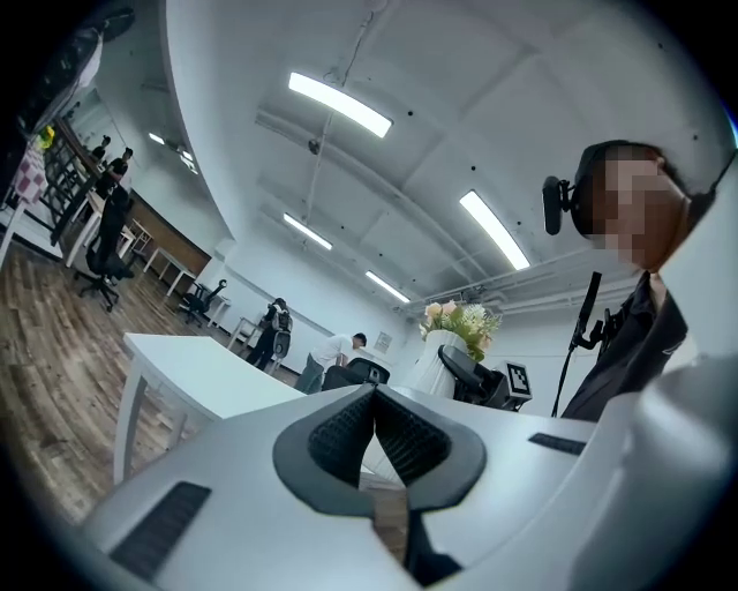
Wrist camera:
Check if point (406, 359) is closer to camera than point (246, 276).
no
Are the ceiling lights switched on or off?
The ceiling lights are switched on.
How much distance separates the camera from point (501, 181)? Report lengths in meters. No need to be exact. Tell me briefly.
Along the camera's viewing axis, point (501, 181) is 1.8 metres out.
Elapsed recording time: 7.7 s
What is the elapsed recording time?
The elapsed recording time is 7.7 s.
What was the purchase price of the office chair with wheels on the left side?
The photo cannot tell.
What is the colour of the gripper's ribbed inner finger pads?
Black
